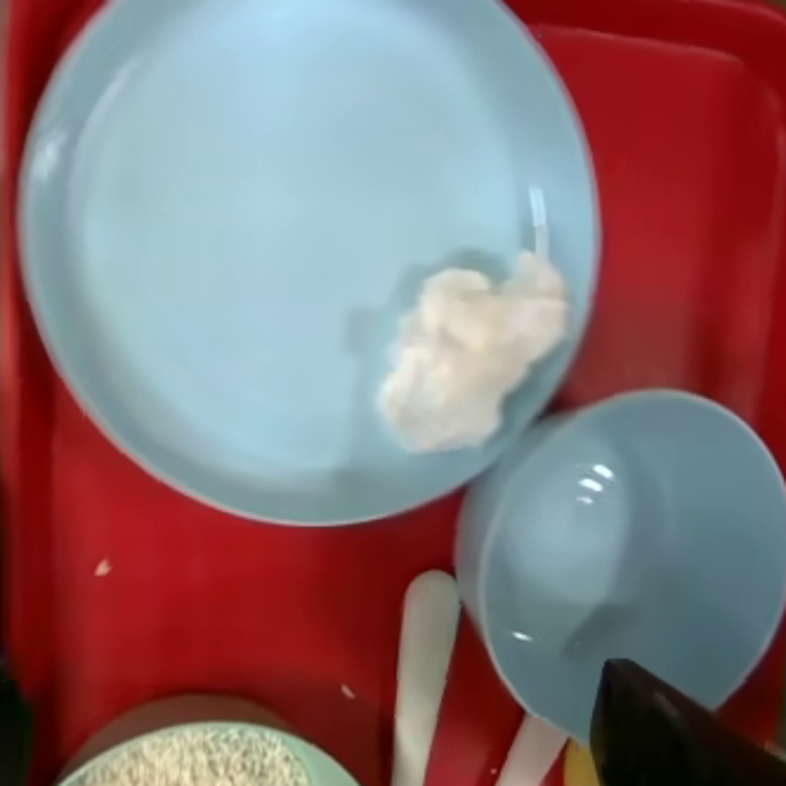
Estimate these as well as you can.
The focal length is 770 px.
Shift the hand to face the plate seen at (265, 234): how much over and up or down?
0.015 m left, 0.018 m up
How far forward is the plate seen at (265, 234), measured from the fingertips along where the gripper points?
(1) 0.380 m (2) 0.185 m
2
